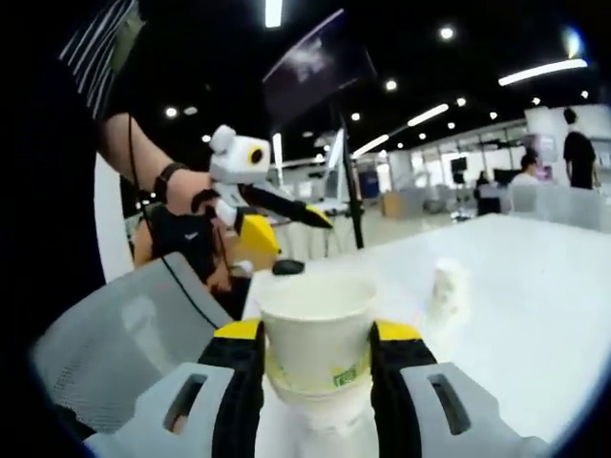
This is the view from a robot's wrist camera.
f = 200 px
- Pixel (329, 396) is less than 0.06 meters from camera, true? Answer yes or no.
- no
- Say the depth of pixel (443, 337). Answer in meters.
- about 0.200 meters
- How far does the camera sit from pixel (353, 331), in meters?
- about 0.084 meters
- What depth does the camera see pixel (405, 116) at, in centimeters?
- about 396.3 centimeters
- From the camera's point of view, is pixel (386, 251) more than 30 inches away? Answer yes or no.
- no
